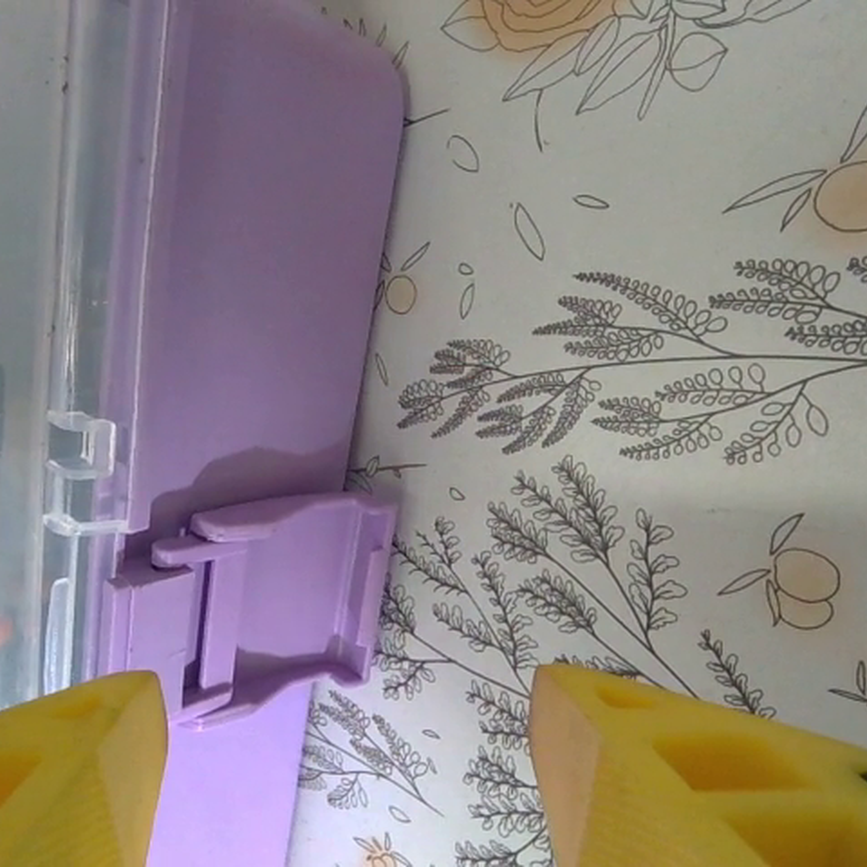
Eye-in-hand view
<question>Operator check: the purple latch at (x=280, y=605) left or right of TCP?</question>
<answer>left</answer>
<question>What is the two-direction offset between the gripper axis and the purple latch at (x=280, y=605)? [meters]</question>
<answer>0.013 left, then 0.027 down</answer>
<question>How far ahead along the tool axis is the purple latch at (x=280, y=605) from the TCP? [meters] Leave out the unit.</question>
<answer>0.053</answer>
